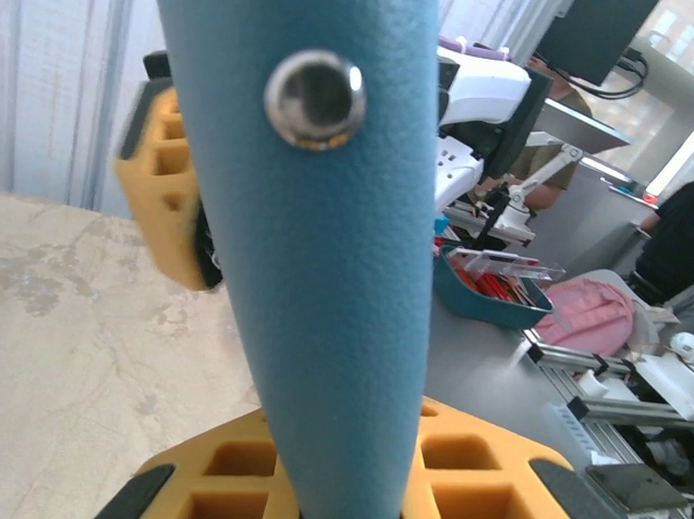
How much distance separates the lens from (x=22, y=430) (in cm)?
33.3

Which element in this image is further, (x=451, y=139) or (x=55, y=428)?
(x=451, y=139)

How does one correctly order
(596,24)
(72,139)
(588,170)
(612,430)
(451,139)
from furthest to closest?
(588,170) > (596,24) > (612,430) > (72,139) > (451,139)

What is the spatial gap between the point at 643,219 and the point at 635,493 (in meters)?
3.205

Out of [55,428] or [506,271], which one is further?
[506,271]

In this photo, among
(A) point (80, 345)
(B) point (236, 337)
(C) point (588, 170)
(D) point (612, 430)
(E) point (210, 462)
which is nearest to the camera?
(E) point (210, 462)

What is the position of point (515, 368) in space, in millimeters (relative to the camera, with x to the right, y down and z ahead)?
(290, 187, 729)

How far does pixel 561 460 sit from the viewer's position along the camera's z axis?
0.063 m

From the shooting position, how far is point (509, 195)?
932 mm

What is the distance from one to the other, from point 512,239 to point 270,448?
1352mm

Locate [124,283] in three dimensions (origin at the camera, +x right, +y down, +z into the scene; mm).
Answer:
(-269, 29, 509)

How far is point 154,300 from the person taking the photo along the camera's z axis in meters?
0.505

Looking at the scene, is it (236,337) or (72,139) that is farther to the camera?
(72,139)

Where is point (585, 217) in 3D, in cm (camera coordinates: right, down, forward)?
(169.8, -30.2, 301.3)

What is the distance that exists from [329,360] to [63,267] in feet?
1.809

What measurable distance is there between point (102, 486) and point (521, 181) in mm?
996

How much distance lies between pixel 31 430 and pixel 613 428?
0.806 meters

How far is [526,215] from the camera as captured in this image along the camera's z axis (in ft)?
4.401

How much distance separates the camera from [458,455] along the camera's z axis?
71mm

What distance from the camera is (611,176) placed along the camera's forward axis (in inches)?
115.68

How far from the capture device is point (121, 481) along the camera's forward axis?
332mm

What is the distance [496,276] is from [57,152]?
0.774 metres

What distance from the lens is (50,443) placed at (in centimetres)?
33.4
